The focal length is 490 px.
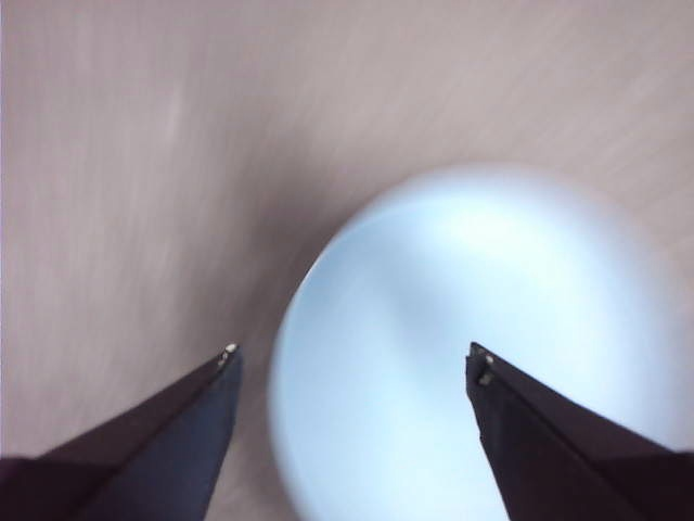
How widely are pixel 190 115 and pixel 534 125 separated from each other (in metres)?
0.220

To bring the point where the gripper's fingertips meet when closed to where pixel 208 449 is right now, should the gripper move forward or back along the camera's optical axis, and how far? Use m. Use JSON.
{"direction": "back", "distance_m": 0.027}

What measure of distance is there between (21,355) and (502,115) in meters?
0.314

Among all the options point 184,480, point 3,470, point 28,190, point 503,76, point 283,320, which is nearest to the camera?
point 3,470

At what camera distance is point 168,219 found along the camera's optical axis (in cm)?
29.2

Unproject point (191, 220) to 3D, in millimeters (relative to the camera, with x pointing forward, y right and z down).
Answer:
(292, -97, -24)

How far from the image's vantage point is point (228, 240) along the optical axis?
0.947 feet

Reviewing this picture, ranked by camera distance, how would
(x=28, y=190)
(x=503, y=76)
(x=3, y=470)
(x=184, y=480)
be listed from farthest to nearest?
1. (x=503, y=76)
2. (x=28, y=190)
3. (x=184, y=480)
4. (x=3, y=470)

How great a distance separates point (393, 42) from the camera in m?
0.335

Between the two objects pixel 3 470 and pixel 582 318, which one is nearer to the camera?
pixel 3 470

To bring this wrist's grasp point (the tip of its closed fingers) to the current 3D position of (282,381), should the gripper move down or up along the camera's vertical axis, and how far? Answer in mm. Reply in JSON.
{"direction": "down", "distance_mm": 34}

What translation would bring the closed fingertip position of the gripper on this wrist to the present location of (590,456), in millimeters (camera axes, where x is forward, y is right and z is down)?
(-55, 37, 4)

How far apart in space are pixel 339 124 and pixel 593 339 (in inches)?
7.69

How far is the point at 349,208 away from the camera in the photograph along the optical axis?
0.296 metres

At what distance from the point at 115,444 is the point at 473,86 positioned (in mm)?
306

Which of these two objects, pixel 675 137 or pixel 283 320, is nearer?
pixel 283 320

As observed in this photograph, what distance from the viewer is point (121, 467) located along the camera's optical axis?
7.6 cm

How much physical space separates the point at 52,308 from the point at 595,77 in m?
0.362

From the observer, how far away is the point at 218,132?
0.312 metres

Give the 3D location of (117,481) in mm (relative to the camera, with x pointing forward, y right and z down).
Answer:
(75, -36, 33)

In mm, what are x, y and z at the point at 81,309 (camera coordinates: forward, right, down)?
(274, -151, 27)

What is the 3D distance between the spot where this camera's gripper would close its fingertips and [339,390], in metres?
0.130

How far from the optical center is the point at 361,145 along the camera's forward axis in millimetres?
310

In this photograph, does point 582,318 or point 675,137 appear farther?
point 675,137

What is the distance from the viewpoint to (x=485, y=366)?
4.60 inches

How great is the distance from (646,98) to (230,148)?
27.1 cm

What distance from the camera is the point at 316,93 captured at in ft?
1.057
